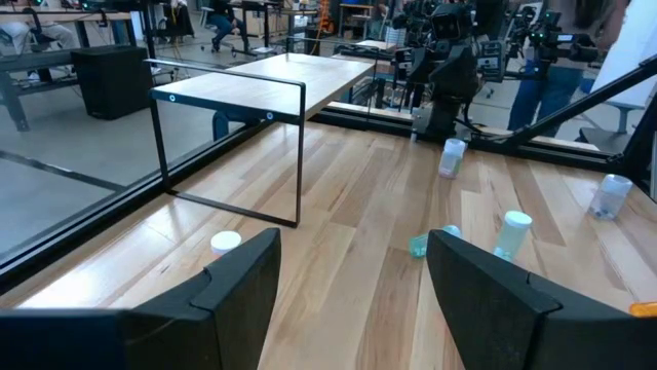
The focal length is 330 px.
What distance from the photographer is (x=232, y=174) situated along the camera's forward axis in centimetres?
52.5

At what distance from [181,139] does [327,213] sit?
2438mm

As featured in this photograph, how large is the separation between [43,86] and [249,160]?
3277 mm

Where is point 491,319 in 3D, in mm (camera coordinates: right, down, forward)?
(36, 29, 73)

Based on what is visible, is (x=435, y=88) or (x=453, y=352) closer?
(x=453, y=352)

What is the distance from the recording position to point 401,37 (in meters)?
2.00

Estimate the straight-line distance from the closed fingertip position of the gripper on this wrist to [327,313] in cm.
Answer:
22.2

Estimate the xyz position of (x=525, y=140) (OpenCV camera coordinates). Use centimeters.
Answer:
(39.3, -9.6, 66.8)

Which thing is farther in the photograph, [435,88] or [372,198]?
[435,88]

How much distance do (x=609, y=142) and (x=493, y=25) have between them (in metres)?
2.11

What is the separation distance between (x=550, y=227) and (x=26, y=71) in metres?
3.63

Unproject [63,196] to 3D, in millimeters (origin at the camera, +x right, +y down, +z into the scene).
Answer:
(-1507, 51, 1853)

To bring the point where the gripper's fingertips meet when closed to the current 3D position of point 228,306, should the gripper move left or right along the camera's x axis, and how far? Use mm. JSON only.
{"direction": "left", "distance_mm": 29}

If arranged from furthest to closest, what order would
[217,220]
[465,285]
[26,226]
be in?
[26,226]
[217,220]
[465,285]

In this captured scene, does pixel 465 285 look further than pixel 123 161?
No

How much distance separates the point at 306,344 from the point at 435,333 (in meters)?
0.12

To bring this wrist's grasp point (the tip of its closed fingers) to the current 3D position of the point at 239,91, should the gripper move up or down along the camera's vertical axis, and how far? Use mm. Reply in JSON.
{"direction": "up", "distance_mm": 137}

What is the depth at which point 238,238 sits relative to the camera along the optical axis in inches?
11.73

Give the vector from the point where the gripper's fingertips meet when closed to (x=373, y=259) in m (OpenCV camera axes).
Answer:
(0.038, 0.062, 0.268)

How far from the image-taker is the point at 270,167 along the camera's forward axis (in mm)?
557

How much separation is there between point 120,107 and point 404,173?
123.84 inches

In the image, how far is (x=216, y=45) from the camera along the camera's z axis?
4.46 m

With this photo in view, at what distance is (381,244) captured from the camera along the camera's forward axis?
1.316 ft

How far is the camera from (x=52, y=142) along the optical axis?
7.974 ft

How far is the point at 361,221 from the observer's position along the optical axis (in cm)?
43.9

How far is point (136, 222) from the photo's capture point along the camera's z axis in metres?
0.40

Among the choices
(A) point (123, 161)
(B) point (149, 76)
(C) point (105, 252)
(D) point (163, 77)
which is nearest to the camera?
(C) point (105, 252)
